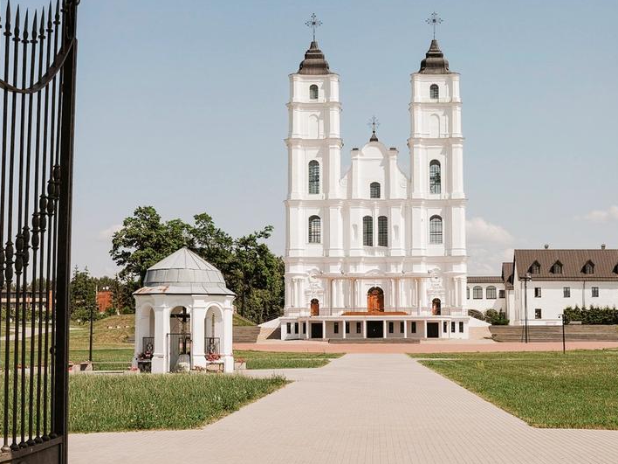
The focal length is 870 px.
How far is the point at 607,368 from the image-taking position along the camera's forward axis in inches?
1148

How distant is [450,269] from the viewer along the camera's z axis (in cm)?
6802

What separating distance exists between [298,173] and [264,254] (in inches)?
278

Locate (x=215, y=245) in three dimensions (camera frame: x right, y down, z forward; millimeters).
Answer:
(-7246, 1018, 67850)

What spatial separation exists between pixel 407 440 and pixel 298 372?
16.6 meters

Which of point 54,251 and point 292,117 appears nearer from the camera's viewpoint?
point 54,251

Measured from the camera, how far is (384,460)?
34.9 ft

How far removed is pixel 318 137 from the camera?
69577 mm

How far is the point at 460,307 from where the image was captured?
66.4 m

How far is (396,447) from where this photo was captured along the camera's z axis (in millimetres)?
11747

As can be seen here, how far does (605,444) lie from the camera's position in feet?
38.5

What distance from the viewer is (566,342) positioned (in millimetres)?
56711

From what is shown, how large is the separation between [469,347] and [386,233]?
1929cm

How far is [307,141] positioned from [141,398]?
172ft

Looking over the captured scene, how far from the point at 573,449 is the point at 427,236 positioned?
5830 cm

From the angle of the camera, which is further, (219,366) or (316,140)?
(316,140)

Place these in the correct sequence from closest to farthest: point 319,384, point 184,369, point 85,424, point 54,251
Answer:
point 54,251 < point 85,424 < point 319,384 < point 184,369

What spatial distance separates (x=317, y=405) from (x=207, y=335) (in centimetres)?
1281

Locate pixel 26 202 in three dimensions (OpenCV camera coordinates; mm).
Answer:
(-1726, -181, 5432)

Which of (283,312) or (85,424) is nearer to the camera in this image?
(85,424)

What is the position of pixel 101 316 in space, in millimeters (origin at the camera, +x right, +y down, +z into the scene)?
(-15770, 6460, 67144)

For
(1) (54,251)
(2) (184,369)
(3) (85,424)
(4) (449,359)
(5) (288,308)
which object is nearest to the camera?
(1) (54,251)

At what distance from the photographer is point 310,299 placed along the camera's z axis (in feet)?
222
